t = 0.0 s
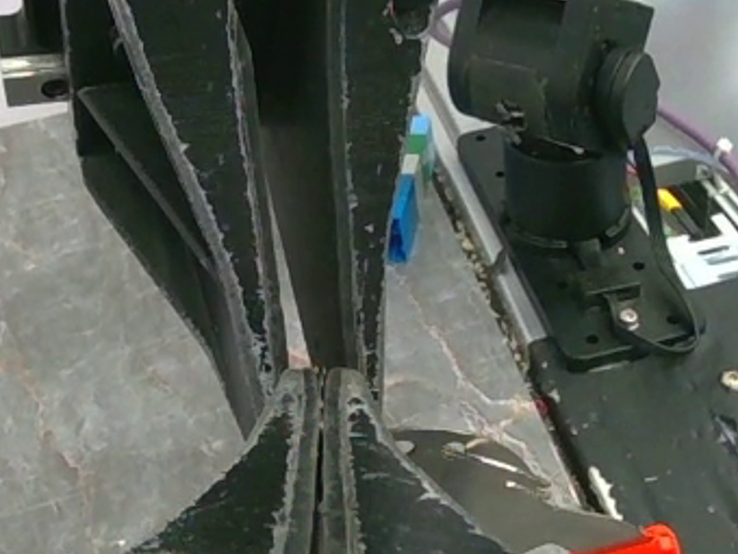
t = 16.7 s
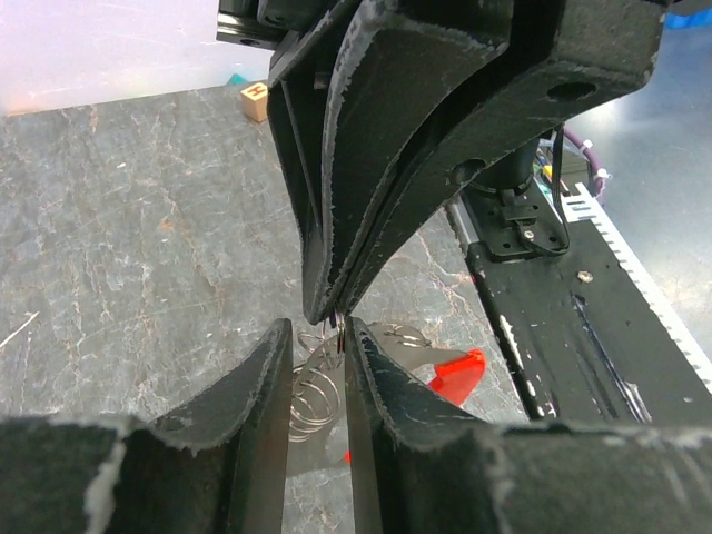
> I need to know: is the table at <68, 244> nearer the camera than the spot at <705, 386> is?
No
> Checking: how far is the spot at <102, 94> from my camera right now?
Roughly 0.648 m
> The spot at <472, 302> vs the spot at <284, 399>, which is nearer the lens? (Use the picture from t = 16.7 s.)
The spot at <284, 399>
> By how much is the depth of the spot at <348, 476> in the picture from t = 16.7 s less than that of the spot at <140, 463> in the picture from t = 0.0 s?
0.133 m
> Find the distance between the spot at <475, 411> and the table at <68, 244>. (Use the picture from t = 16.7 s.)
Roughly 0.393 m
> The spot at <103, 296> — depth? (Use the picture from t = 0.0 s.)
Roughly 0.527 m
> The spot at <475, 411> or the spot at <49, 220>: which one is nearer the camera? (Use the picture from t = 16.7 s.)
The spot at <475, 411>
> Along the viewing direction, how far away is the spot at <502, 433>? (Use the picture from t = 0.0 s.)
Roughly 0.421 m
